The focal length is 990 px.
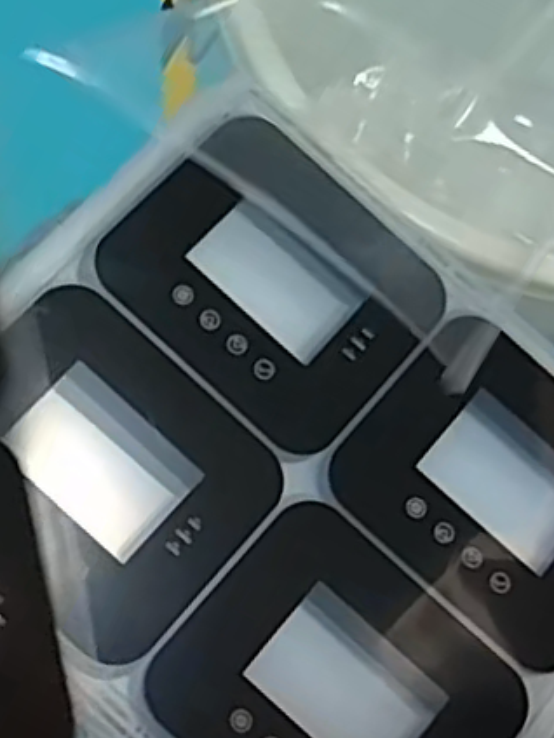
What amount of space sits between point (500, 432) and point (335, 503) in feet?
0.310

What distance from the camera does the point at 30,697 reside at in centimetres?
32.4

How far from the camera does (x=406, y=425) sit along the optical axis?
48.5 cm

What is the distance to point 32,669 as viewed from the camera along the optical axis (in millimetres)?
328

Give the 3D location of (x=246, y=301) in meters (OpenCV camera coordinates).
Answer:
(-0.015, -0.032, 0.484)

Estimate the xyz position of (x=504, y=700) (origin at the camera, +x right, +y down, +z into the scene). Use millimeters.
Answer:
(105, 153, 453)

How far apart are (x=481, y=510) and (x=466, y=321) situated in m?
0.097

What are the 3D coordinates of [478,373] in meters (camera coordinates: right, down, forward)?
(0.099, 0.003, 0.501)

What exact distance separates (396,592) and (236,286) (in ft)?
0.541

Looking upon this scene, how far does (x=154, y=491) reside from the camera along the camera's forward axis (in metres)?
0.446

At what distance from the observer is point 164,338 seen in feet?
1.537

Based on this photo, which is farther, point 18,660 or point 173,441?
point 173,441

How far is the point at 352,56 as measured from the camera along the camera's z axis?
0.901 m

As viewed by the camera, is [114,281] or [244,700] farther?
[114,281]

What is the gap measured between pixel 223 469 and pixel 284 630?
0.260 ft

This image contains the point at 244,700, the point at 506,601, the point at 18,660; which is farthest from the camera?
the point at 506,601

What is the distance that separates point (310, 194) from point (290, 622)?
0.700ft

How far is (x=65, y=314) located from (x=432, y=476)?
192mm

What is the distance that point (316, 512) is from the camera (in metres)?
0.460

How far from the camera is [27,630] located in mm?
333

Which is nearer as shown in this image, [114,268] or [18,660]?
[18,660]

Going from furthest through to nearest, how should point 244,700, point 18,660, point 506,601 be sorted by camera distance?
point 506,601
point 244,700
point 18,660

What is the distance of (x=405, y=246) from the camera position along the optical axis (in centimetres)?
51.3
